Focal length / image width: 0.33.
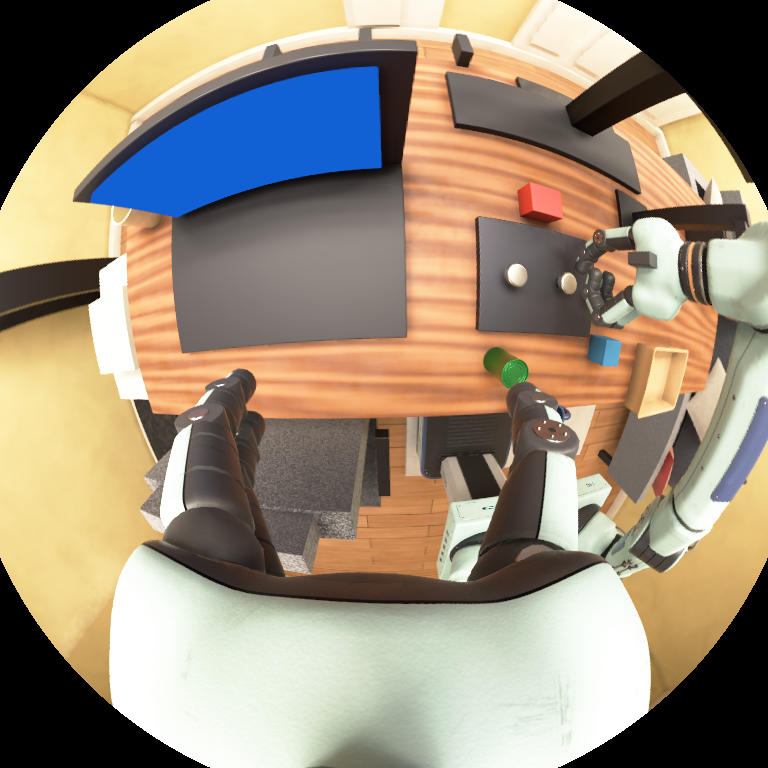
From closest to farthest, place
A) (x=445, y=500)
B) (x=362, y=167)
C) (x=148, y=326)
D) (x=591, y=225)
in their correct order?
1. (x=362, y=167)
2. (x=591, y=225)
3. (x=148, y=326)
4. (x=445, y=500)

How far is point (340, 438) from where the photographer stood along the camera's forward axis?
0.537 meters

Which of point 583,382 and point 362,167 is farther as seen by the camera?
point 583,382

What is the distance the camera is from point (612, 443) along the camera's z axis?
153.8 cm

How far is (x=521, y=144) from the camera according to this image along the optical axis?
25.2 centimetres

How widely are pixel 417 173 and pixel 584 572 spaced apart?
0.439 m

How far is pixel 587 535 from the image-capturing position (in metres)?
0.438

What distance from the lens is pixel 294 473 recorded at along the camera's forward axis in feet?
1.393

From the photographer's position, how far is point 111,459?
105.9 centimetres

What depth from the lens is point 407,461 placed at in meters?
1.509

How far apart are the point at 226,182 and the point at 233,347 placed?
26.6 cm

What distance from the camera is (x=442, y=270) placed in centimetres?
34.6

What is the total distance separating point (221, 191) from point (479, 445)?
1328 mm

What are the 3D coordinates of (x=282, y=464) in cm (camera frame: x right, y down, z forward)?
(-19.6, 15.6, 44.8)

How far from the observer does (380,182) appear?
0.285 meters

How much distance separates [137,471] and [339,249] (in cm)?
241.5

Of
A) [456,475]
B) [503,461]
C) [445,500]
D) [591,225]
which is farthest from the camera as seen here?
[445,500]

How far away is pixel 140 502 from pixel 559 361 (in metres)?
2.742

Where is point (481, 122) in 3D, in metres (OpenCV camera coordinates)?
(0.157, -0.422, 0.230)

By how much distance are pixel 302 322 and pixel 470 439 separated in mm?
1046

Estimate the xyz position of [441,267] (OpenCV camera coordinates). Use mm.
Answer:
(86, -173, 344)

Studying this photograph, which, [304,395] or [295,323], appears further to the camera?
[304,395]

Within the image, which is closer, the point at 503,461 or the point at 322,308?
the point at 322,308
